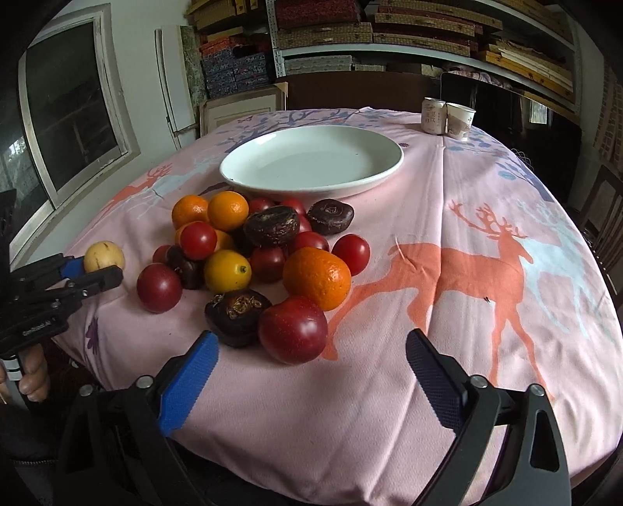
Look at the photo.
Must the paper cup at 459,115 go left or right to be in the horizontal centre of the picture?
Left.
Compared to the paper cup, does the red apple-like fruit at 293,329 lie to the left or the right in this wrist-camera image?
Left.
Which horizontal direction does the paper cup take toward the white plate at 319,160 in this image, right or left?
Left.
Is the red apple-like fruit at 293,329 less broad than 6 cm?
Yes.
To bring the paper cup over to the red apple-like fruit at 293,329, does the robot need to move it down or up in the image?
Down.
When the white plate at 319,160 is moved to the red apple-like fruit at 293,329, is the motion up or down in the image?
Down.
